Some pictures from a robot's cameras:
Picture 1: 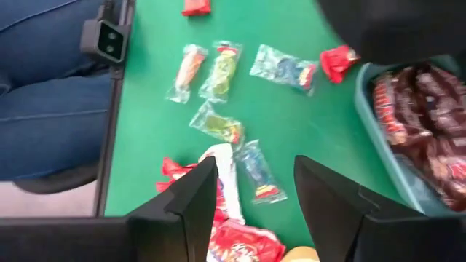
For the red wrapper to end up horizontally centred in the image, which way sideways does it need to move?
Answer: left
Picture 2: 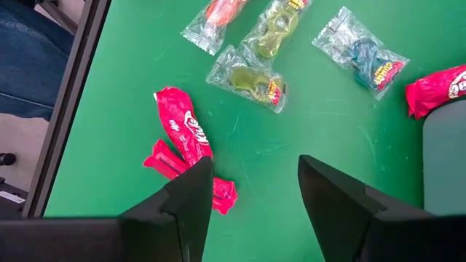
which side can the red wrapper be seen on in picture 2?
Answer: right
